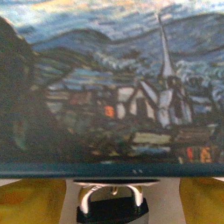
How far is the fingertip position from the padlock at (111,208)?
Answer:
0.014 meters
